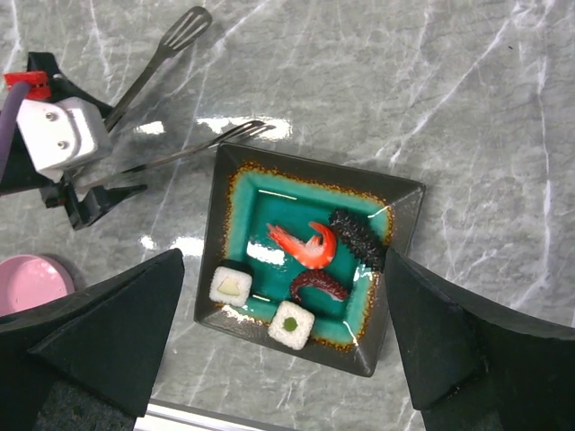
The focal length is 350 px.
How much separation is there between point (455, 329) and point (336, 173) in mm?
266

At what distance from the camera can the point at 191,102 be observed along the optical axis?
0.387 metres

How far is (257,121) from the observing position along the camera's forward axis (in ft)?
1.227

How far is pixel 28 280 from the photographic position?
1.522ft

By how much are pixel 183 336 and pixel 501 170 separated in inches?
15.64

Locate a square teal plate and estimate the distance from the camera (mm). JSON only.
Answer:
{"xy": [235, 202], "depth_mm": 375}

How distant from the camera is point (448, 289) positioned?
98mm

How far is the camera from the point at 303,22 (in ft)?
1.146

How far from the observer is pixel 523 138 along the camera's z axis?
1.056 ft

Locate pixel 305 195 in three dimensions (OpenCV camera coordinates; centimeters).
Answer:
(1.2, -1.9, 36.1)

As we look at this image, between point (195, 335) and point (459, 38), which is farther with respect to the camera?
point (195, 335)

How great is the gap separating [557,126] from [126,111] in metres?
0.443

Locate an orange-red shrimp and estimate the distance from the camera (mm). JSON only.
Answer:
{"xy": [305, 244], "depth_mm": 361}

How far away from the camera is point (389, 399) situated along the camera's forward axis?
38.7 cm

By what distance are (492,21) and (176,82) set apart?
0.318 metres

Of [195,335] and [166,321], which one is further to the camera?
[195,335]

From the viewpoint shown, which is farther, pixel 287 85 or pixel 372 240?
pixel 287 85

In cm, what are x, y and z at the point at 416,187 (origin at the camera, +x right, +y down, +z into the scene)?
(11.2, -2.4, 32.4)

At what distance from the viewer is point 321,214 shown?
14.28 inches
